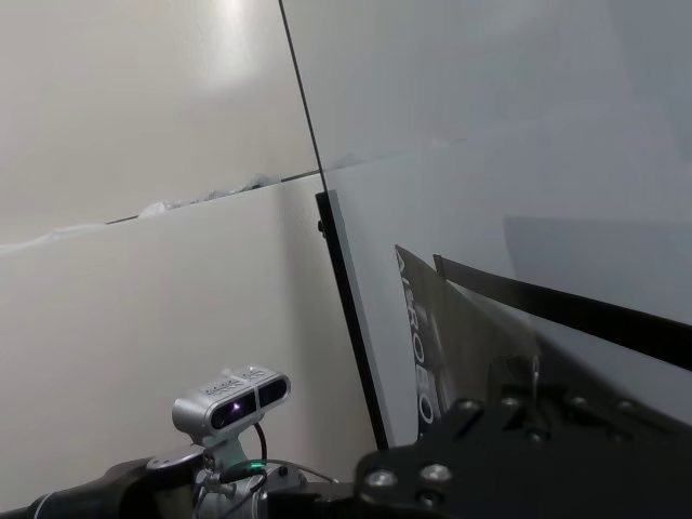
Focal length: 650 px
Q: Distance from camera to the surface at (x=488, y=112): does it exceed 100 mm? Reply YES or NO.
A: YES
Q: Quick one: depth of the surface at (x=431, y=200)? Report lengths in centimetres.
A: 45.0 cm
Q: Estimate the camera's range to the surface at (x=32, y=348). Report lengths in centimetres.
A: 114.0 cm
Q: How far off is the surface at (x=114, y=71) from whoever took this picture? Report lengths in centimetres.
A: 122.1 cm
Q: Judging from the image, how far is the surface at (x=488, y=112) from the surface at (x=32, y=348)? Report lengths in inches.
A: 41.4 in
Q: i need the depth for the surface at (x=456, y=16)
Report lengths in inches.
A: 12.9 in
